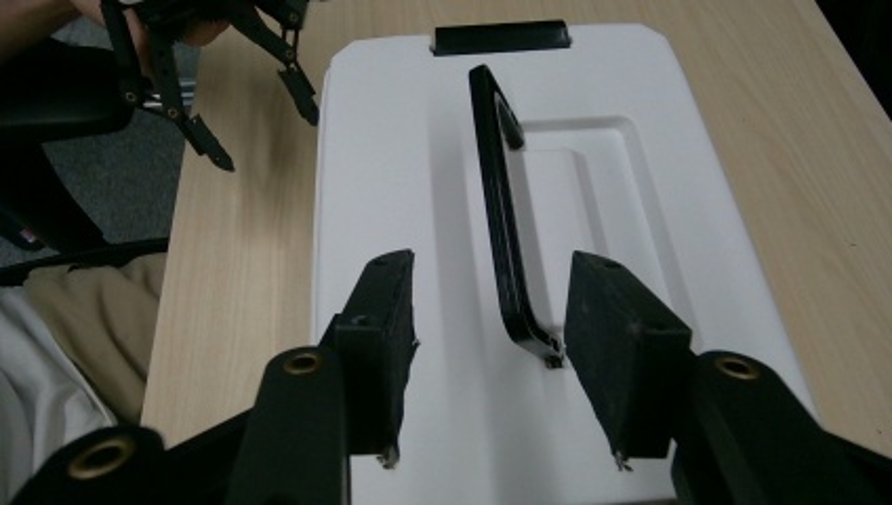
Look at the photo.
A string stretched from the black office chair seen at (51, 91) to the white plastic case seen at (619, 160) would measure 46.0 cm.
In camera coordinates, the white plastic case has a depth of 20.6 cm.
